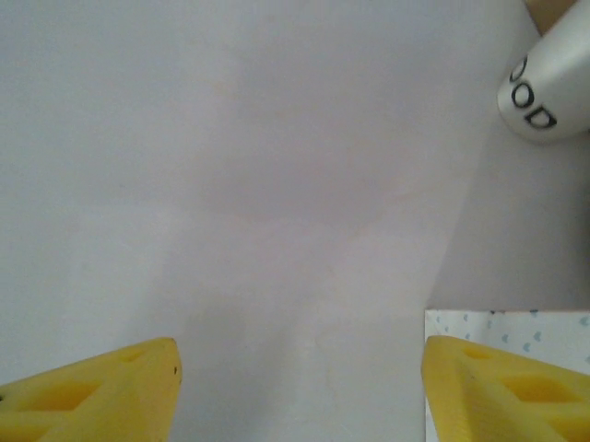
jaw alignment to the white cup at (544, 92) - 15.8 cm right / 4.6 cm up
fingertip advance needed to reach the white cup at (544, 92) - 17.6 cm
